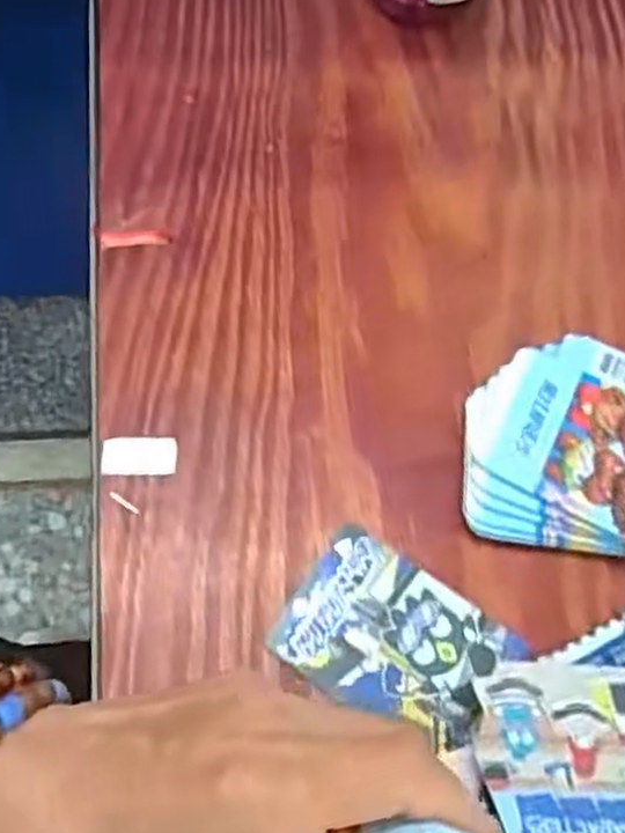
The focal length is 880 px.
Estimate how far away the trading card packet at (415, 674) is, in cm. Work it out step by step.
Edge pixels: (268, 639), (480, 774)
Actual size ≈ 10.0 cm
Size in the image = √((480 − 268)² + (774 − 639)²) = 251 px
Depth = focal length × actual size / size in the image = 880 × 10.0 / 251 = 35.1 cm
